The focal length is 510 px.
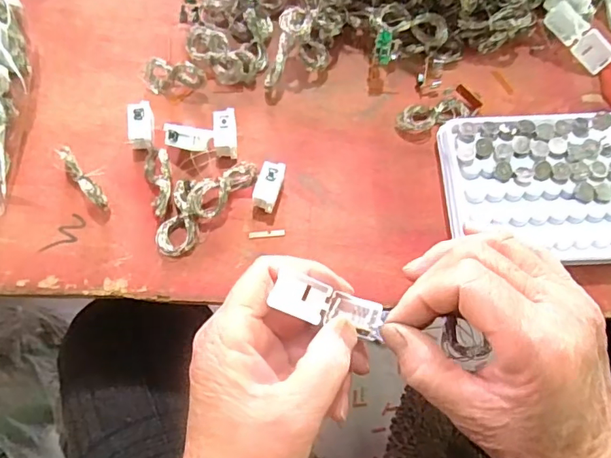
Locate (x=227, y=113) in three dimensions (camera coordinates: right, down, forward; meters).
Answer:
(-0.049, -0.073, 0.322)

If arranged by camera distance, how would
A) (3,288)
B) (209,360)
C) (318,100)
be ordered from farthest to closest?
(318,100)
(3,288)
(209,360)

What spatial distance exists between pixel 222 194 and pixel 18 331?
43.0cm

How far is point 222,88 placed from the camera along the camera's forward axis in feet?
1.144

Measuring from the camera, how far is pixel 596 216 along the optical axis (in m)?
0.303

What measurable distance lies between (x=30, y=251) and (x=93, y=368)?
0.132 m

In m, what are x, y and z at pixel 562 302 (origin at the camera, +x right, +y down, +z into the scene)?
(0.107, 0.031, 0.212)

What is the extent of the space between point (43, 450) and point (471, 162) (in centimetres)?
48.4

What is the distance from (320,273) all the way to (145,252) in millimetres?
125

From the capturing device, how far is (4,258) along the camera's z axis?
0.306 m

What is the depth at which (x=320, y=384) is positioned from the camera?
208 mm

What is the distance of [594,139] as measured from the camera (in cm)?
31.6

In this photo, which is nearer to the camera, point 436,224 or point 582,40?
point 436,224

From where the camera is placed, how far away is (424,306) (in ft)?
0.733

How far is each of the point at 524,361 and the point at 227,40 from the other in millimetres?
278

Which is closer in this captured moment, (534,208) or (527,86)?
(534,208)

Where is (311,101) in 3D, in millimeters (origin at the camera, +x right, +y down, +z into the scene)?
(4, -87, 348)

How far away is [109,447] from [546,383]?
30.6 centimetres

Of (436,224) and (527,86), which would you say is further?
(527,86)

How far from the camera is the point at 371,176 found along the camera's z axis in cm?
32.9

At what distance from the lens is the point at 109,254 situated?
30.8cm

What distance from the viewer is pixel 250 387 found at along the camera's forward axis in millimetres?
211

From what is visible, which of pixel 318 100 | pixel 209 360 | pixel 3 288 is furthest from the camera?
pixel 318 100
